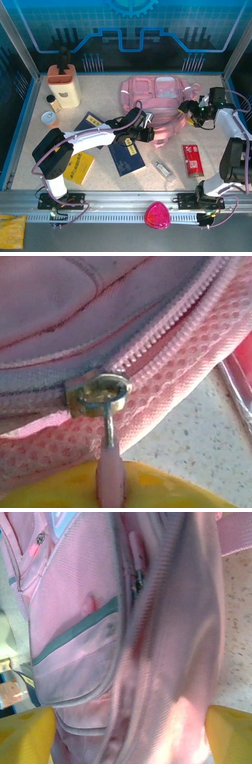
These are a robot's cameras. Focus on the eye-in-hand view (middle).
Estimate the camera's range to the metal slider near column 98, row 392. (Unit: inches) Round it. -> ~4 in
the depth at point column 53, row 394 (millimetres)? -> ~94 mm
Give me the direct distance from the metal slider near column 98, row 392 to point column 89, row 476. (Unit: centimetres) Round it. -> ~2 cm
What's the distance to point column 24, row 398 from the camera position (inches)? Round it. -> ~4 in
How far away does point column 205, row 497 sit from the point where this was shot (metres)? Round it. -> ~0.07 m
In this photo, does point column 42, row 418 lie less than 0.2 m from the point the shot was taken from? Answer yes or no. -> yes
